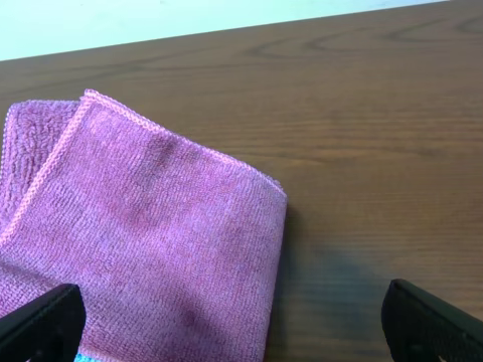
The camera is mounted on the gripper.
Question: does the magenta cloth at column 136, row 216 fall within 20 cm of gripper tips
Answer: Yes.

